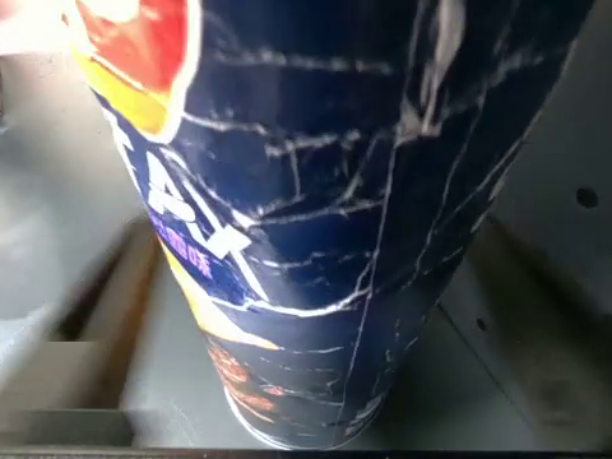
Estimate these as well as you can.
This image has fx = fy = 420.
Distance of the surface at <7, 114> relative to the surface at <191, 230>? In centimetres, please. 33.5cm
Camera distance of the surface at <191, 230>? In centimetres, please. 6.3cm
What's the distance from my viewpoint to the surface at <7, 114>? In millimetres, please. 306mm
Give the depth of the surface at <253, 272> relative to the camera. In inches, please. 2.5in
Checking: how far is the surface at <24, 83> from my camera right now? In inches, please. 13.0in
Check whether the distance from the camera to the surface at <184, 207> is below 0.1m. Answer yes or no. yes
